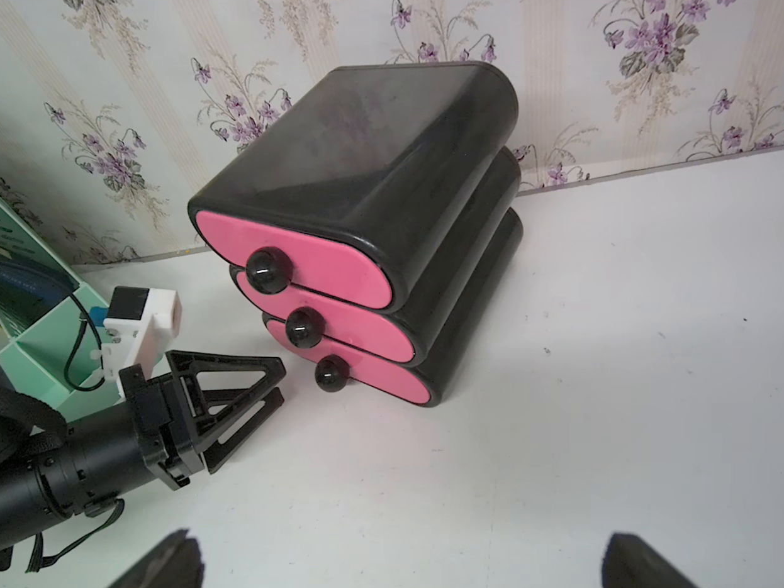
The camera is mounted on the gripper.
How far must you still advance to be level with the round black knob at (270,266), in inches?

Approximately 7.8 in.

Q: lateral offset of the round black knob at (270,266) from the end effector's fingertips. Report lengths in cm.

Best guess: 8.2 cm left.

